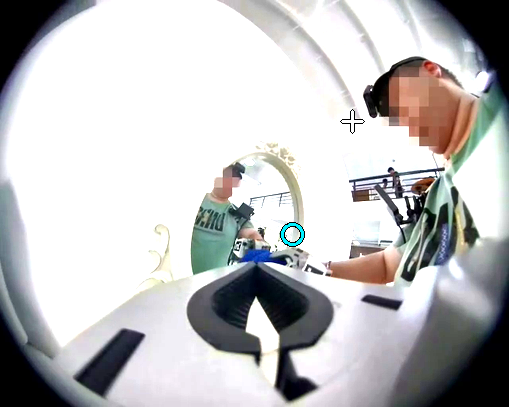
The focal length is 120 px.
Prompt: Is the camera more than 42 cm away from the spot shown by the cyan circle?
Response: yes

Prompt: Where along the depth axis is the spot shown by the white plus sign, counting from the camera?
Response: Its depth is about 337.9 cm.

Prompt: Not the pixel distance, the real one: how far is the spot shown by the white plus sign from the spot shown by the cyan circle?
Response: Looks like 566.6 cm.

